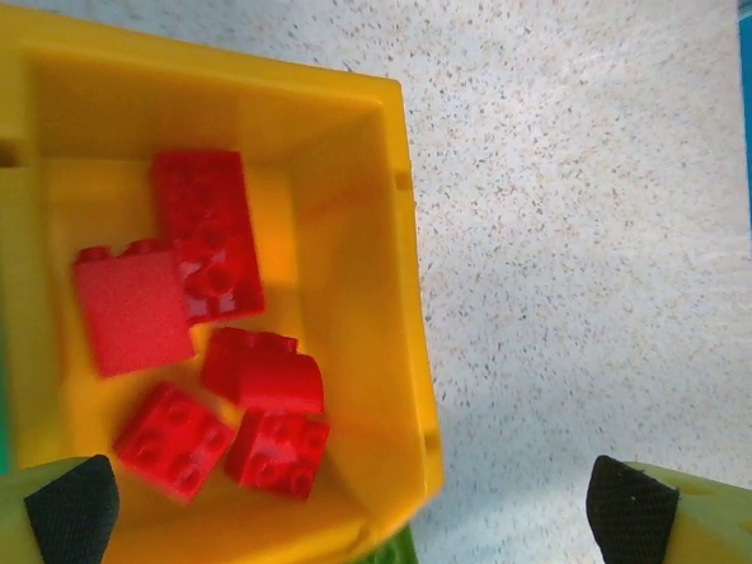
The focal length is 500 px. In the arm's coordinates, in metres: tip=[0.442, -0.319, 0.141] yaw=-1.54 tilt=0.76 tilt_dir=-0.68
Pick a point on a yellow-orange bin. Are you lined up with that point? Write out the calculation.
Yellow-orange bin: pixel (81, 100)
Going straight down, the gripper lands at: (204, 415)
Offset right in the image ≈ -0.046 m
Offset up in the image ≈ 0.094 m
Image right, in the arm's axes = (cos(yaw), sin(yaw)) = (cos(-1.54), sin(-1.54)) = (0.031, -1.000)
Image up, in the arm's axes = (-sin(yaw), cos(yaw)) = (1.000, 0.031)
Move = offset right × image right + offset up × image up = -0.046 × (0.031, -1.000) + 0.094 × (1.000, 0.031) = (0.093, 0.049) m
Target = tip + move = (0.442, -0.319) + (0.093, 0.049) = (0.535, -0.270) m
Length of the move = √(0.093² + 0.049²) = 0.105 m
Lined up (within 0.02 m)? 0.105 ≥ 0.02, so no
